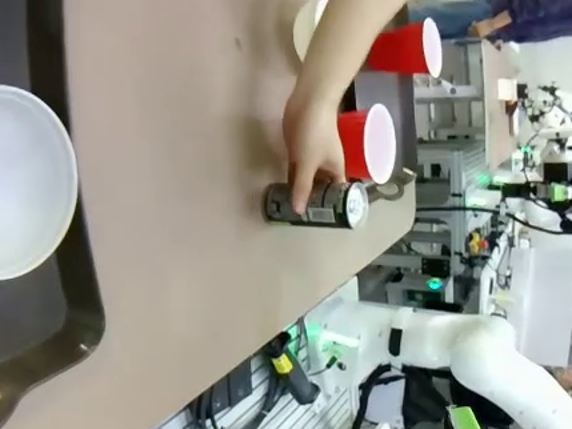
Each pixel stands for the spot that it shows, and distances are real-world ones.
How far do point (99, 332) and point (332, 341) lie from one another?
0.719 m

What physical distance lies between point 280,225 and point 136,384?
0.272 metres

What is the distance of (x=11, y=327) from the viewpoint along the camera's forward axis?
301 millimetres

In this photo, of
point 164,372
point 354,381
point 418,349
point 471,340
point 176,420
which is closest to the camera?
point 164,372

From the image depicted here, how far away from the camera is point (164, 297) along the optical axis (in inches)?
17.29

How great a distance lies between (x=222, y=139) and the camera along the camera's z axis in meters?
0.498

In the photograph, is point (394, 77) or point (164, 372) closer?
point (164, 372)

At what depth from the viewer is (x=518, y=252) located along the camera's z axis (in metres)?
2.971

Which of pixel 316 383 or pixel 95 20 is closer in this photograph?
pixel 95 20

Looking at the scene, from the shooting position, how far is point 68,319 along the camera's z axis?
0.343 m

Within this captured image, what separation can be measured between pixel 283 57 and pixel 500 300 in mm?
2870

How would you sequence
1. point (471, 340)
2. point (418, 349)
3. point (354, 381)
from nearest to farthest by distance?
point (471, 340) → point (418, 349) → point (354, 381)

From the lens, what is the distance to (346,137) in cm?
56.3

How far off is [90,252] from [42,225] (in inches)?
1.84

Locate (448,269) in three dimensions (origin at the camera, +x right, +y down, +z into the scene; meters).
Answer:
(1.013, 0.337, 2.882)

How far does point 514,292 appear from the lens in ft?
9.623

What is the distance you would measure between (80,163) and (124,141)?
0.048m

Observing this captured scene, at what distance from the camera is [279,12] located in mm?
570

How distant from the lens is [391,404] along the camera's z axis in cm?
227.1

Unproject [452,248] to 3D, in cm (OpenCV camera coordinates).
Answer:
(101.0, 19.8, 281.1)

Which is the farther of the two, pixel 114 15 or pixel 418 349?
pixel 418 349

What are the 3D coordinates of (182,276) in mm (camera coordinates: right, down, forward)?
(-101, 59, 458)

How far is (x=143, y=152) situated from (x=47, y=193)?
0.394 ft
